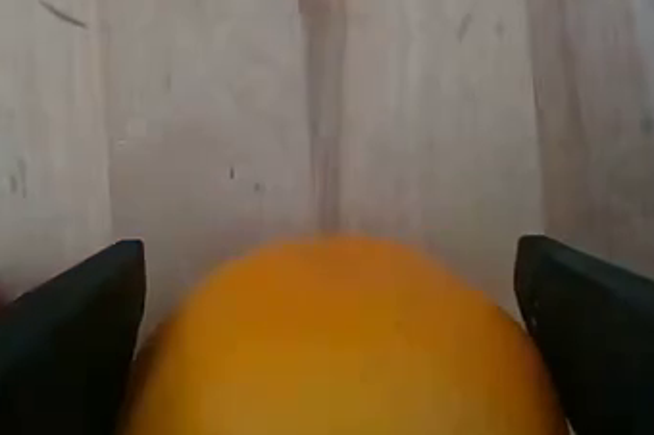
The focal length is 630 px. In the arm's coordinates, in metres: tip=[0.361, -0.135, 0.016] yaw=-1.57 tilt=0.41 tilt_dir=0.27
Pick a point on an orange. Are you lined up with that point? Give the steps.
Orange: at (339, 364)
Where the gripper would land: (330, 261)
Offset right in the image: about 0.002 m
Offset up in the image: about -0.009 m
Image right, in the arm's axes = (cos(yaw), sin(yaw)) = (cos(-1.57), sin(-1.57)) = (0.001, -1.000)
Image up, in the arm's axes = (-sin(yaw), cos(yaw)) = (1.000, 0.001)
Move = offset right * image right + offset up * image up = 0.002 * (0.001, -1.000) + (-0.009) * (1.000, 0.001) = (-0.009, -0.002) m
New position = tip + move = (0.361, -0.135) + (-0.009, -0.002) = (0.352, -0.137) m
Length of the move = sqrt((-0.009)^2 + (-0.002)^2) = 0.009 m
Lined up (within 0.02 m)? 0.009 < 0.02, so yes
